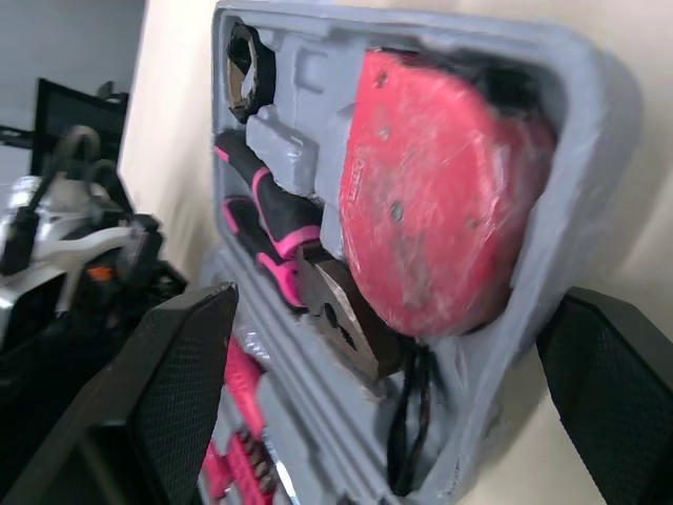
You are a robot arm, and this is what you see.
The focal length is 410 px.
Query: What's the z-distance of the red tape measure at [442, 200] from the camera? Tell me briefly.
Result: 7.7 centimetres from the camera.
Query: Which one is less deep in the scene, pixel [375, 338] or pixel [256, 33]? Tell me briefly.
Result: The nearer one is pixel [375, 338].
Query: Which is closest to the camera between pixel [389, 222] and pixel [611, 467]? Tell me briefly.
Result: That's pixel [611, 467].
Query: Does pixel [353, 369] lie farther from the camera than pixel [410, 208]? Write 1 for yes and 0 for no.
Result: 1
